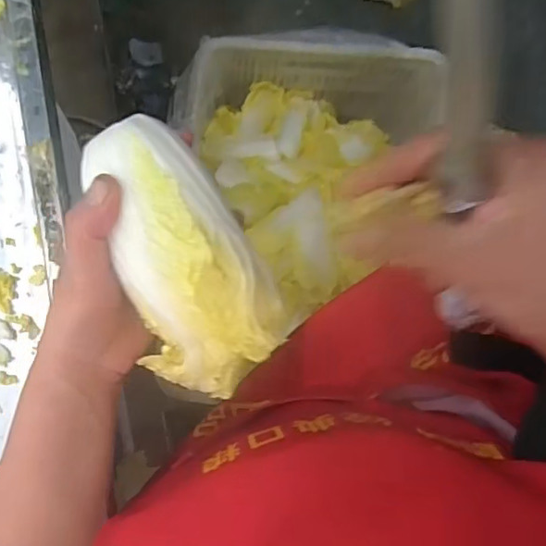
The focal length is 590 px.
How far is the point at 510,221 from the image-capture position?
0.889 feet

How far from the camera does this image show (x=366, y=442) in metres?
0.298

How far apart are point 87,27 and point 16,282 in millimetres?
788

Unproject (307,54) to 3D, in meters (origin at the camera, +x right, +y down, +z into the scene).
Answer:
(0.046, -0.366, 1.084)

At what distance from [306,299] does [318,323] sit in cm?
29.1

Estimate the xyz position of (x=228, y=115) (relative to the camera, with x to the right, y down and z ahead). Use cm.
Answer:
(-9.1, -27.9, 110.7)

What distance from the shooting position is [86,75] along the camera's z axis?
109.3cm

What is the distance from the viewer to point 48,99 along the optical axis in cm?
48.0

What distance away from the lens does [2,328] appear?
1.508 ft

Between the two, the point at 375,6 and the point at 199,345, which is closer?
the point at 199,345

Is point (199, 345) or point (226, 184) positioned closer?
point (199, 345)

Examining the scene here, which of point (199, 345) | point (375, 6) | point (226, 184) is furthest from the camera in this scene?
point (375, 6)

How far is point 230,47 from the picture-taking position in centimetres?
107.5

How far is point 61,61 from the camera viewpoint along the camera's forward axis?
1069 millimetres

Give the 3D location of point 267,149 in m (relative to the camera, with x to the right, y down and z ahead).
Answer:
(-0.019, -0.206, 1.060)

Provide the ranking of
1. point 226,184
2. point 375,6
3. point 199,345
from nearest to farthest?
point 199,345 < point 226,184 < point 375,6

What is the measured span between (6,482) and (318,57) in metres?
0.937

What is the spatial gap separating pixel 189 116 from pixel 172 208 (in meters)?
0.768

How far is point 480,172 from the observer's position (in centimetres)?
27.0

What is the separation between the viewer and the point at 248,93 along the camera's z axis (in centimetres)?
114.0

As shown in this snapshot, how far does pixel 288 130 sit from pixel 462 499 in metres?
0.905

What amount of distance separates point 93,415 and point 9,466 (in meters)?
0.056
